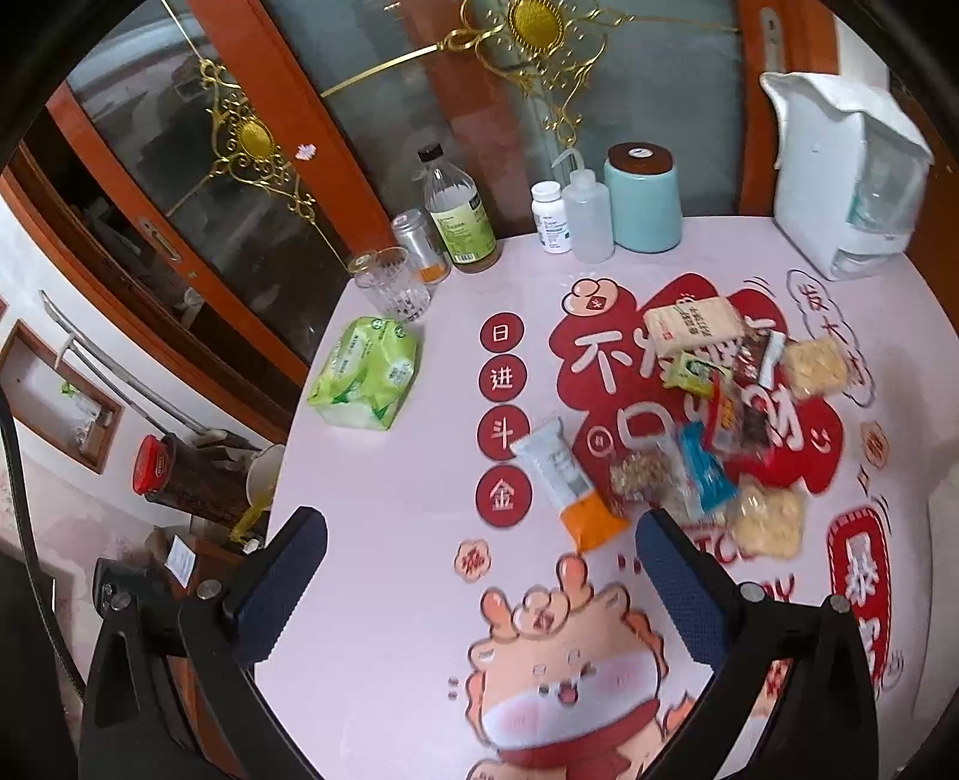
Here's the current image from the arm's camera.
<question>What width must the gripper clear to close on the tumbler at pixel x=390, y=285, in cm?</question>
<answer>roughly 7.8 centimeters</answer>
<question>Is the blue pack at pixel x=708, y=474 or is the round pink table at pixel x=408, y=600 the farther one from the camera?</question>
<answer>the round pink table</answer>
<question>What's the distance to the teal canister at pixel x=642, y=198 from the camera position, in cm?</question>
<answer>roughly 37.3 centimeters</answer>
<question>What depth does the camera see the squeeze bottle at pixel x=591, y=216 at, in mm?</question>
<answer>roughly 410 millimeters</answer>
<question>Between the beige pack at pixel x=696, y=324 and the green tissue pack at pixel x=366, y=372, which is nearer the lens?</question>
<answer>the beige pack</answer>
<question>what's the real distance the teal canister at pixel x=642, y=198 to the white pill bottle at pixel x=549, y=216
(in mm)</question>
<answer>roughly 126 millimeters</answer>
